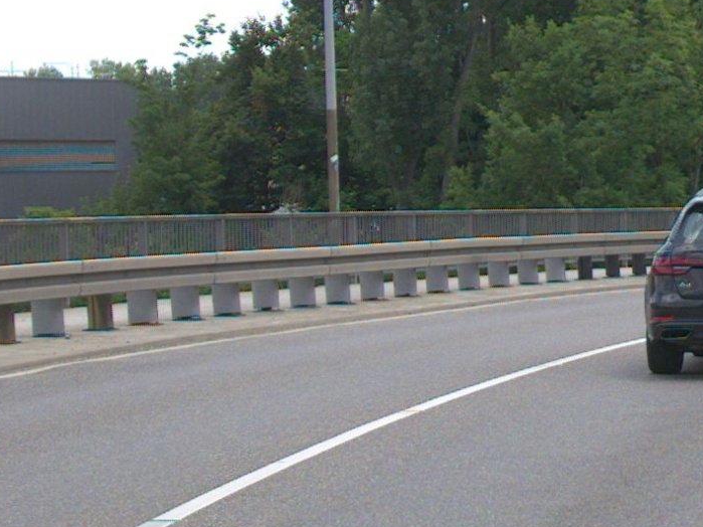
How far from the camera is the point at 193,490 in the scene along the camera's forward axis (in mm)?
16796

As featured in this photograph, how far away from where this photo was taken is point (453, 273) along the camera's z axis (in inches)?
1686

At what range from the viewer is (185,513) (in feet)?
51.1

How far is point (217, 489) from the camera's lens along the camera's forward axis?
16730 mm

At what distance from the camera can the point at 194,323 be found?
32.7 metres

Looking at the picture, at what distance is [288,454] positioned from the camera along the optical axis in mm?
18785

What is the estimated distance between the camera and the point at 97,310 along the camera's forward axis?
30.1 meters

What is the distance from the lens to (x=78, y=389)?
2457 cm
